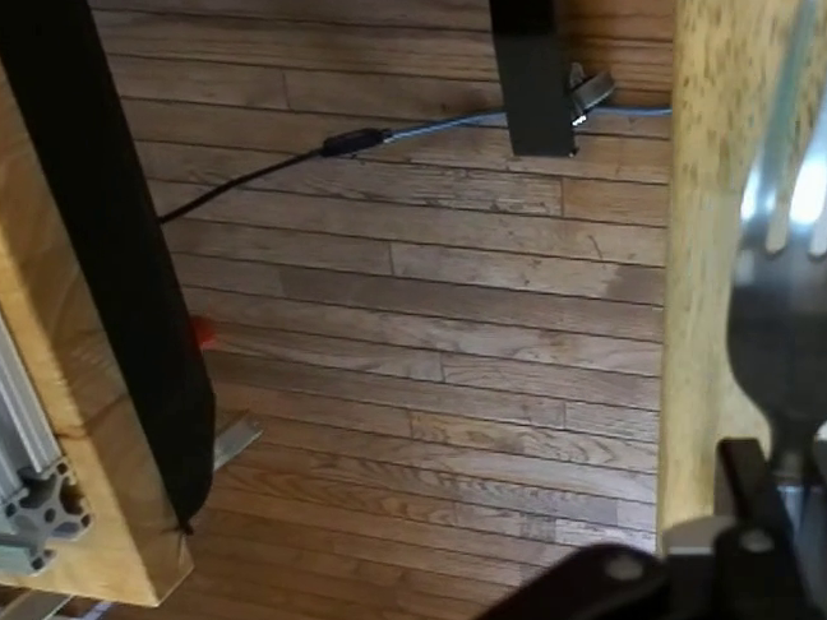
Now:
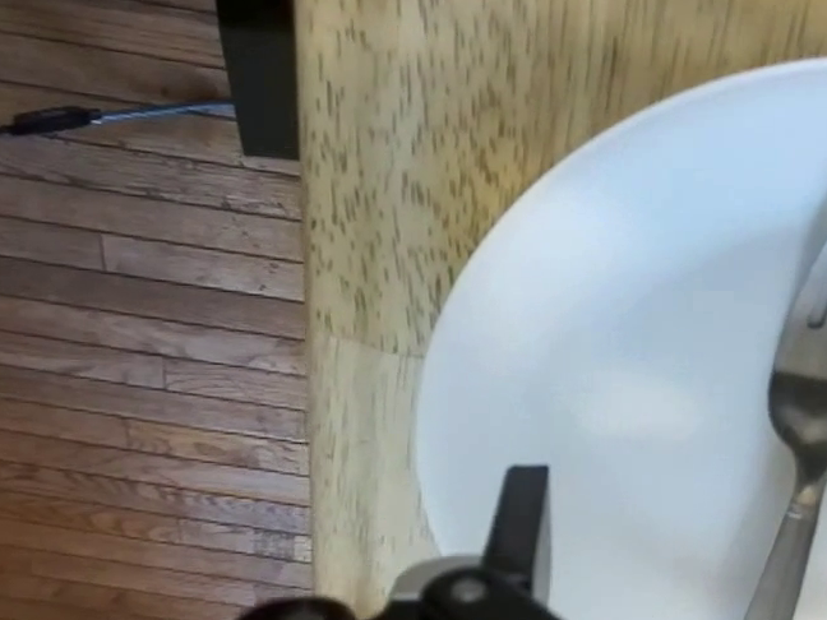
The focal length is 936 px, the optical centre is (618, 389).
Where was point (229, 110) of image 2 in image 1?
[499, 118]
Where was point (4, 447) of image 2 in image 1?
[312, 438]
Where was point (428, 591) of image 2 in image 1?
on the gripper
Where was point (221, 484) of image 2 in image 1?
[490, 469]
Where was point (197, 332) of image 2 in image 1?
[469, 327]
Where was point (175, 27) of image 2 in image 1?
[452, 48]
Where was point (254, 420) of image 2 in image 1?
[519, 409]
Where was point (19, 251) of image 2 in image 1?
[325, 263]
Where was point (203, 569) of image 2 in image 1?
[476, 550]
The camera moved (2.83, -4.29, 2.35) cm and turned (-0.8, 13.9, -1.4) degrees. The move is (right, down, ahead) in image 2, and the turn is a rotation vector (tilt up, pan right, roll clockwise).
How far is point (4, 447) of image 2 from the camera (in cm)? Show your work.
Match in image 1: (312, 438)
Lens distortion: small
Corrected for the turn = (312, 438) rotated by (0.8, -13.9, 1.4) degrees = (32, 419)
Disparity in x = 32 − 4 = 28 px
Pixels from centre = 32 − 618 = -586 px
Depth = (focal length × move right − pixels from centre × move ahead) ÷ disparity = (936 × 2.83 − (-586) × 2.35) ÷ 28 = (2648.88 − (-1377.1)) ÷ 28 = 4025.98 ÷ 28 = 143.8 cm
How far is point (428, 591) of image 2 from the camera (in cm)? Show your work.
Match in image 1: it moves with the camera, so can't triangulate
Depth by eye ≈ 11.6 cm
